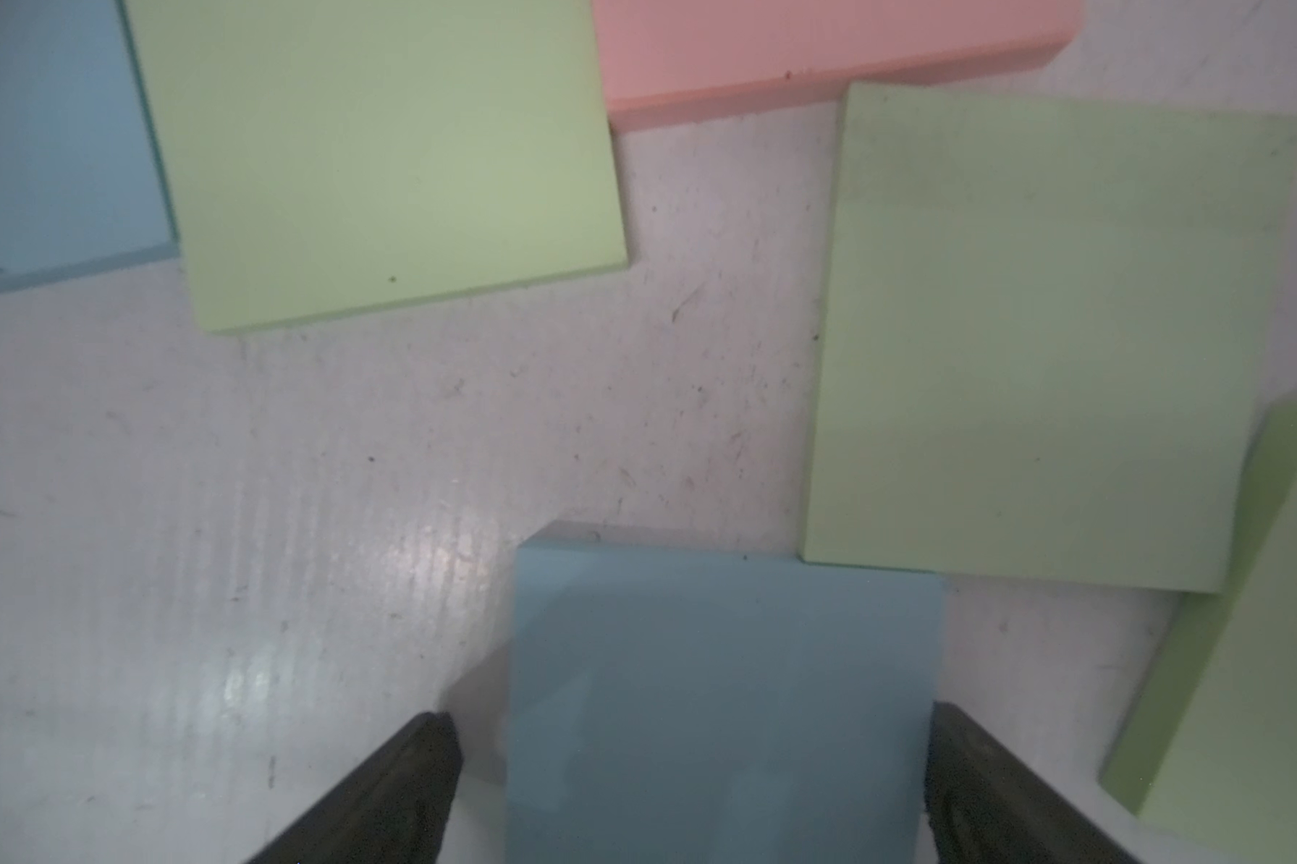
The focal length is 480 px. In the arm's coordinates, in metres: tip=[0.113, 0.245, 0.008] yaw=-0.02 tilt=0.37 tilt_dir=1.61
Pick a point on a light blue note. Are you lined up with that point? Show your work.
Light blue note: pixel (725, 684)
Where the gripper would land: (666, 727)
Gap right in the image ≈ 0.010 m
Gap up in the image ≈ 0.012 m
Image right, in the arm's axes = (cos(yaw), sin(yaw)) = (cos(-0.02), sin(-0.02)) = (1.000, -0.020)
Image up, in the arm's axes = (-sin(yaw), cos(yaw)) = (0.020, 1.000)
Move = gap right × image right + gap up × image up = 0.010 × (1.000, -0.020) + 0.012 × (0.020, 1.000) = (0.010, 0.012) m
Target = tip + move = (0.113, 0.245) + (0.010, 0.012) = (0.123, 0.257) m
Length of the move = √(0.010² + 0.012²) = 0.016 m
Lined up (within 0.02 m)? 0.016 < 0.02, so yes
